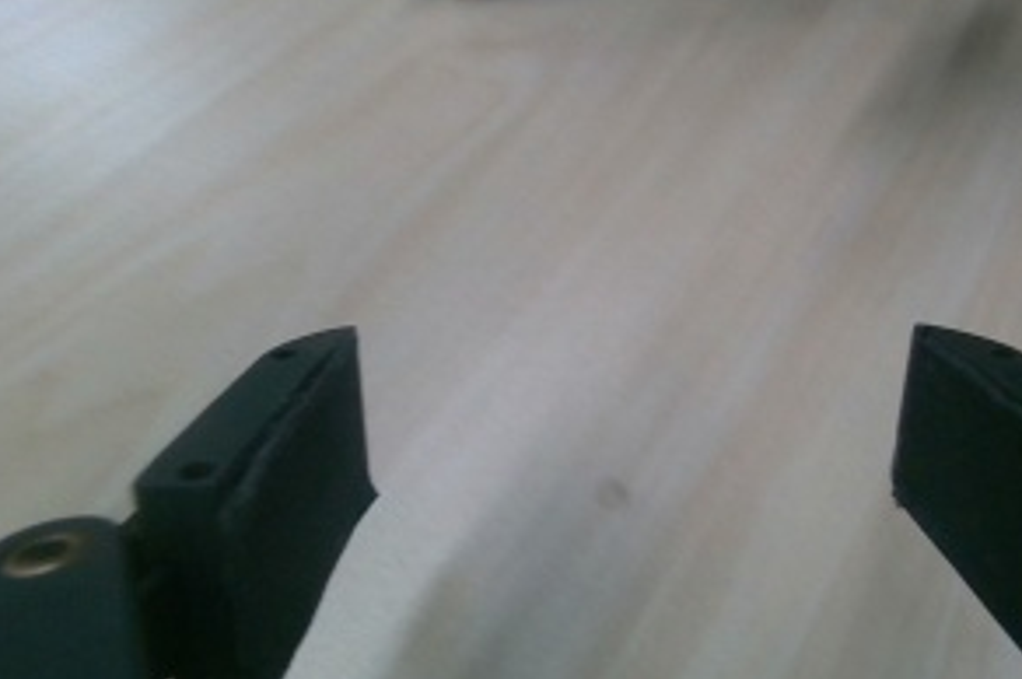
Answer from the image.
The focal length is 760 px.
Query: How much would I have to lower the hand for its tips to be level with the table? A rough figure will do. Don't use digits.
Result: four centimetres
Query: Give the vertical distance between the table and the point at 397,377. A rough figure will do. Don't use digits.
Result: zero centimetres
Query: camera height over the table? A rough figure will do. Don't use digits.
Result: fourteen centimetres
